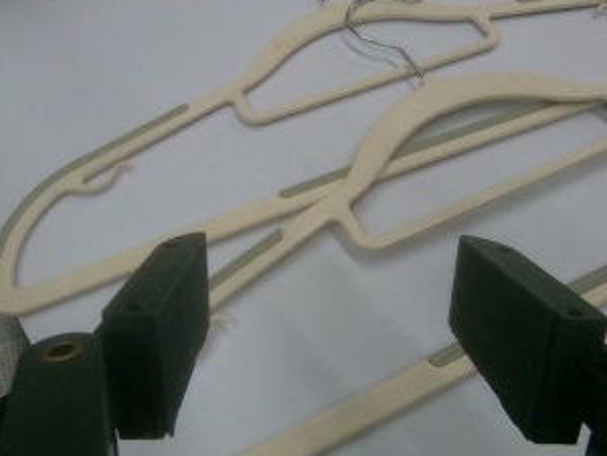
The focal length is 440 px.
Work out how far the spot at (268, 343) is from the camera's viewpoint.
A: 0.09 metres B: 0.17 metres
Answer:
B: 0.17 metres
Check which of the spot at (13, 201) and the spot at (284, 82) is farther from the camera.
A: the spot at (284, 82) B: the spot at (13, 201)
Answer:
A: the spot at (284, 82)
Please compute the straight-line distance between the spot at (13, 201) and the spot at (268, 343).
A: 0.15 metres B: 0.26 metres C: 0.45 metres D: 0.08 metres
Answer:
A: 0.15 metres
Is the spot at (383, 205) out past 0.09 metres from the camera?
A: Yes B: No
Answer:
A: Yes
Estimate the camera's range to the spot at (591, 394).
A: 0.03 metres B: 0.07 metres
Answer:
B: 0.07 metres
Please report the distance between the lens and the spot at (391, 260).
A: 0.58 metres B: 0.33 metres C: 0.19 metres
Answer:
C: 0.19 metres
